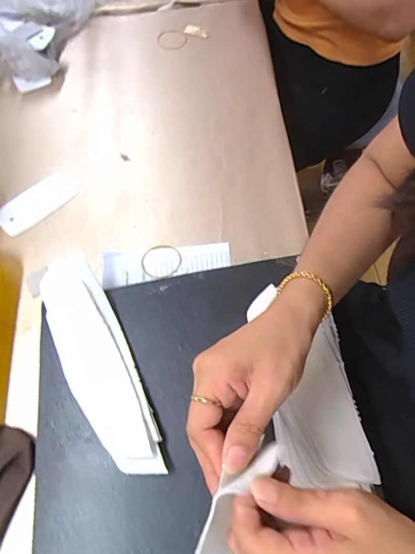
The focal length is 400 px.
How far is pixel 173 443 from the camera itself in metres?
0.365

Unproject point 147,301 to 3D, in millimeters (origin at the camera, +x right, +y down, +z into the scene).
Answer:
(-63, 27, 436)

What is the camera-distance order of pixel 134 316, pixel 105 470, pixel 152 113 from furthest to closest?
pixel 152 113 → pixel 134 316 → pixel 105 470

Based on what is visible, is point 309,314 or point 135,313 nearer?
point 309,314

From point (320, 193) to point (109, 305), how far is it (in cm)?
90.5

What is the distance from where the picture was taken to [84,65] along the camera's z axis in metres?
0.647

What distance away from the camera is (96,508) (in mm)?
347

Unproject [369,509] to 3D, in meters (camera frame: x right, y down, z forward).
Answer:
(0.092, 0.131, 0.213)

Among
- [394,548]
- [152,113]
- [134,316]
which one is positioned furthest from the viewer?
[152,113]

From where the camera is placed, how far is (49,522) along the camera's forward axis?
1.124 feet

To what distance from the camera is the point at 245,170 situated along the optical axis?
544 millimetres

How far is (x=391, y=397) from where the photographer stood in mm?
393

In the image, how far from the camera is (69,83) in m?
0.630

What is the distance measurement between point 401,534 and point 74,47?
761mm

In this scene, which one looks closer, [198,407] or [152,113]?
[198,407]

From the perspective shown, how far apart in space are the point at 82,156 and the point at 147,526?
0.458 meters

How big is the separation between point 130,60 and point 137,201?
0.898ft

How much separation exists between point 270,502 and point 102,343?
23.6 cm

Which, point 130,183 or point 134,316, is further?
point 130,183

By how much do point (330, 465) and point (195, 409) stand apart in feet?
0.521

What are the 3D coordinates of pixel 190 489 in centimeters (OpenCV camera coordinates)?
(-1.5, 18.9, 34.5)

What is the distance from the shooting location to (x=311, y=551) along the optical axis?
201 millimetres

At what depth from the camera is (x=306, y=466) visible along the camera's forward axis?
327mm
